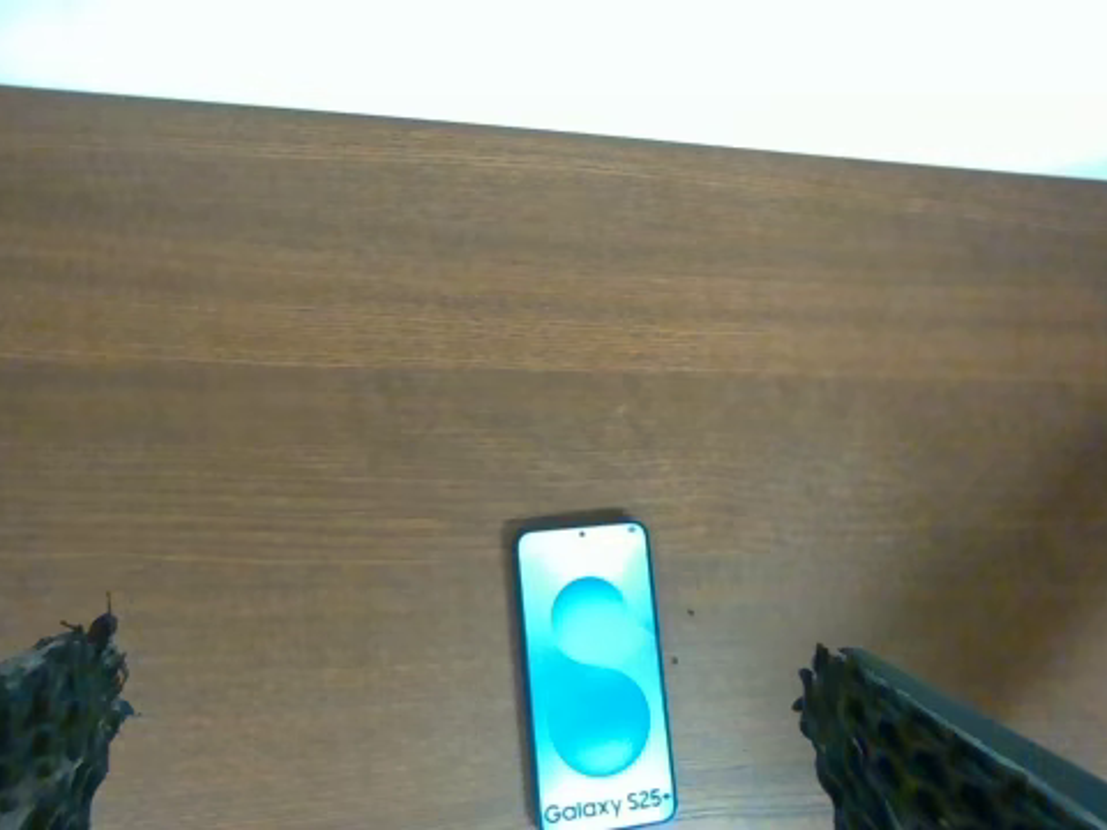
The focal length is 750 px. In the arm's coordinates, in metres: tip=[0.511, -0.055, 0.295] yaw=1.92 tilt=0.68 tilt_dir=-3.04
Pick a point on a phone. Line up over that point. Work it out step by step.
Phone: at (584, 575)
Going straight down, the gripper lands at: (360, 594)
Error right in the picture: about 0.119 m
Error up in the picture: about 0.011 m
Picture right, in the arm's axes = (cos(yaw), sin(yaw)) = (cos(1.92), sin(1.92)) = (-0.342, 0.940)
Picture up, in the arm's axes = (-sin(yaw), cos(yaw)) = (-0.940, -0.342)
Move = error right * picture right + error up * picture up = 0.119 * (-0.342, 0.940) + 0.011 * (-0.940, -0.342) = (-0.051, 0.108) m
Target = tip + move = (0.511, -0.055) + (-0.051, 0.108) = (0.460, 0.053) m
Distance to move = sqrt((-0.051)^2 + 0.108^2) = 0.119 m
Lined up before the move (within 0.02 m)? 0.119 >= 0.02, so no
